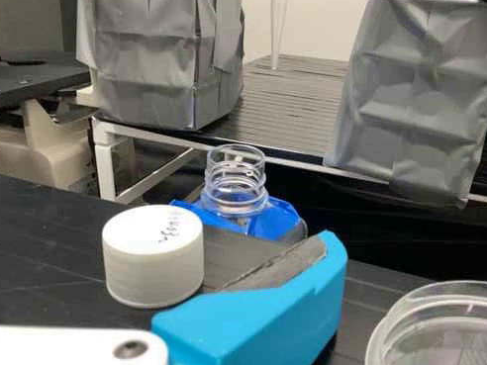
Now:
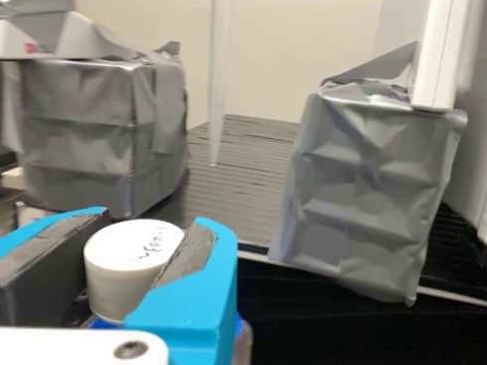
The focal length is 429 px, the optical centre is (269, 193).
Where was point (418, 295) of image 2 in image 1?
[469, 200]
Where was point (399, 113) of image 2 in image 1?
[463, 5]
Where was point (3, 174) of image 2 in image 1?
[78, 92]
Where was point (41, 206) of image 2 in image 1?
[112, 120]
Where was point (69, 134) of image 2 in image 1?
[138, 47]
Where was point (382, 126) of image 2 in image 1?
[446, 20]
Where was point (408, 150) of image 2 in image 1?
[470, 45]
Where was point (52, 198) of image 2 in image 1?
[123, 111]
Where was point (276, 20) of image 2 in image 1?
out of view
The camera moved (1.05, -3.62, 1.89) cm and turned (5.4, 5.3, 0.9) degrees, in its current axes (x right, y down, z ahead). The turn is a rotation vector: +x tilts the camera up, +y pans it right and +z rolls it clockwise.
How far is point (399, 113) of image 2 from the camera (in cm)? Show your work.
Same point in image 1: (463, 5)
Lens distortion: small
With the camera's turn undone = (463, 5) rotated by (-5.4, -5.3, -0.9) degrees = (409, 55)
Parallax in y = 55 - 113 = -58 px
Pixels from centre = 55 - 193 = -138 px
Depth = (focal length · move down - pixels from centre · move ahead) / parallax = (429 · (-3.62) - (-138) · 1.89) / (-58) = (-1552.98 - (-260.82)) / (-58) = -1292.16 / (-58) = 22.3 cm
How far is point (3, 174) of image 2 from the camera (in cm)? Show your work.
Same point in image 1: (78, 92)
Lens distortion: small
With the camera's turn undone = (78, 92) rotated by (-5.4, -5.3, -0.9) degrees = (31, 134)
Parallax in y = 134 - 174 = -40 px
Pixels from centre = 134 - 193 = -59 px
Depth = (focal length · move down - pixels from centre · move ahead) / parallax = (429 · (-3.62) - (-59) · 1.89) / (-40) = (-1552.98 - (-111.51)) / (-40) = -1441.47 / (-40) = 36.0 cm
